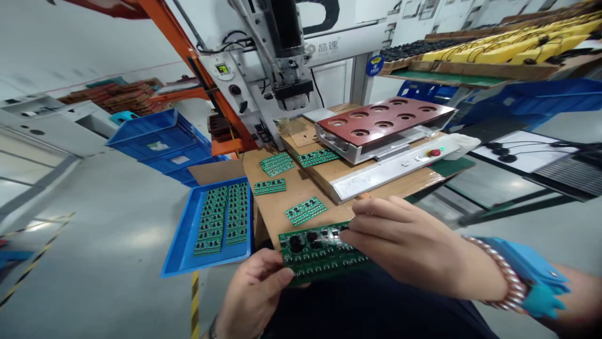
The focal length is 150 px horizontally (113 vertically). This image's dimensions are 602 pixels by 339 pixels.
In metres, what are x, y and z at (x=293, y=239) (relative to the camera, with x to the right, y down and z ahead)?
(-0.012, 0.109, 0.177)

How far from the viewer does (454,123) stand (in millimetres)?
1651

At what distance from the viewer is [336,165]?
0.458 meters

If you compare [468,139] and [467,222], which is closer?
[468,139]

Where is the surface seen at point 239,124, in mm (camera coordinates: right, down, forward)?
(-361, -341, 830)

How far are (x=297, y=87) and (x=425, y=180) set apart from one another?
0.590 meters

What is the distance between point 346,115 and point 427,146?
11.43 inches

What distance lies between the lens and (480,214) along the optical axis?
0.984 metres

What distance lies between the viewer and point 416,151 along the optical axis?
1.509 ft

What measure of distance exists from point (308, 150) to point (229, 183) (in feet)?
2.317

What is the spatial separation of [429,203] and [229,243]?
134.3cm

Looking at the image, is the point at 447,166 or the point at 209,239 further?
the point at 209,239

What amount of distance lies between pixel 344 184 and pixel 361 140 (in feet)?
0.522

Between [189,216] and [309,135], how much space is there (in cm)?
89.0

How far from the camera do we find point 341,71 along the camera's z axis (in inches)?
28.28

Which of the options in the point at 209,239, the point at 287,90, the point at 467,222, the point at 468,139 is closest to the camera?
the point at 287,90

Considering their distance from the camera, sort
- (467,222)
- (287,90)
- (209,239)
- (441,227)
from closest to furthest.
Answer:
(441,227) → (287,90) → (209,239) → (467,222)

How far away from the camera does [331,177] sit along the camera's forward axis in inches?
17.06

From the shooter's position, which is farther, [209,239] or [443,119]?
[209,239]

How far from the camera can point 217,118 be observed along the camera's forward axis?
101.5cm

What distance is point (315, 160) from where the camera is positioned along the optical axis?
47.8cm

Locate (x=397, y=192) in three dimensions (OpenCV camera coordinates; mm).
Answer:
(327, 100, 509)

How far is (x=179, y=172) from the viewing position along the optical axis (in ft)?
3.523
